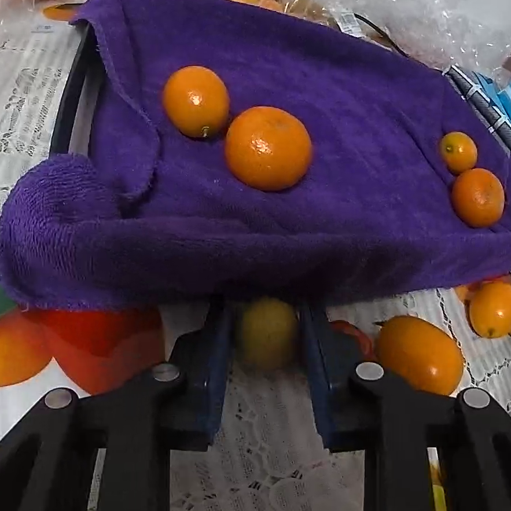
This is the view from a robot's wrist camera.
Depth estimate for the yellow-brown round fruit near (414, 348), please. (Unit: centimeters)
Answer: 12.1
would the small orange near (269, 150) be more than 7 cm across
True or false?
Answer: false
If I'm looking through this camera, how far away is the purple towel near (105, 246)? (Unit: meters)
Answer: 0.089
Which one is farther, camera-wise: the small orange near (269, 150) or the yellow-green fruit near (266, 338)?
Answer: small orange
